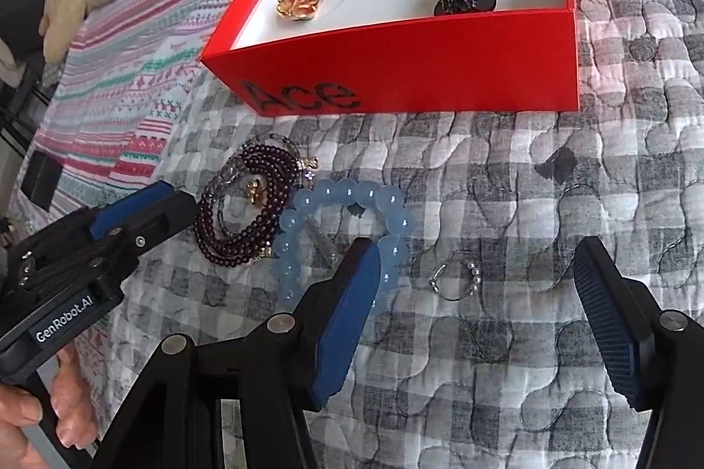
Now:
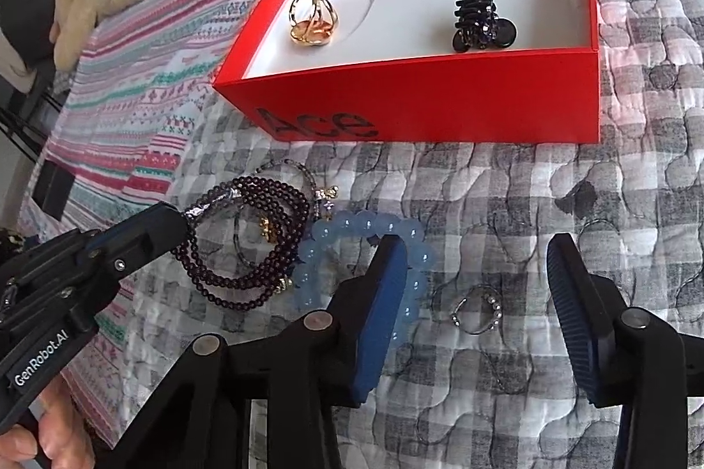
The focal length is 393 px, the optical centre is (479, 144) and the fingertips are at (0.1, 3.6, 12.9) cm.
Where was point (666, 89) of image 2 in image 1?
[646, 60]
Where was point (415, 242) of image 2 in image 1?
[395, 209]
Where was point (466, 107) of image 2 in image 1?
[446, 73]
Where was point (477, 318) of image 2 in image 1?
[456, 284]
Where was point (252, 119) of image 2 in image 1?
[238, 94]
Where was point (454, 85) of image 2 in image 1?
[435, 49]
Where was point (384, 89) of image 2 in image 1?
[367, 56]
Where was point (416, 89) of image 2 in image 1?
[397, 54]
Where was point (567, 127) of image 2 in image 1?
[547, 94]
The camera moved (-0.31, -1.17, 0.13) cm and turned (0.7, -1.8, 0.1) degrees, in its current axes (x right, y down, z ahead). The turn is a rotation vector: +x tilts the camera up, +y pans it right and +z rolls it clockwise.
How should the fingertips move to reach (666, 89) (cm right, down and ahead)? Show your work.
Same point in image 1: (646, 60)
Lens distortion: too large to triangulate
Estimated depth ~ 16.6 cm
Right of the camera ~ 8.6 cm
Down from the camera ~ -2.6 cm
Offset = (right, down, depth) - fingertips = (8.6, -2.6, 16.6) - (0.1, 3.6, 12.9) = (8.5, -6.2, 3.7) cm
Between the fingers? no
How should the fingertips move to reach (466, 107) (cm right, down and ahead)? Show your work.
Same point in image 1: (446, 73)
Lens distortion: small
Without the rotation = (446, 73) rotated by (-0.7, 1.8, -0.1) degrees = (458, 78)
Disparity in y = 78 - 107 = -29 px
Pixels from centre = 78 - 144 = -66 px
Depth = (focal length * move down - pixels from centre * move ahead) / disparity = (393 * (-1.17) - (-66) * 0.13) / (-29) = (-459.81 - (-8.58)) / (-29) = -451.23 / (-29) = 15.6 cm
Right of the camera = (x - centre x) * depth / focal length = (466 - 479) * 15.6 / 393 = -0.5 cm
Down from the camera = (y - centre y) * depth / focal length = (107 - 144) * 15.6 / 393 = -1.5 cm
Offset = (right, down, depth) - fingertips = (-0.5, -1.5, 15.6) - (0.1, 3.6, 12.9) = (-0.6, -5.1, 2.7) cm
Between the fingers? no
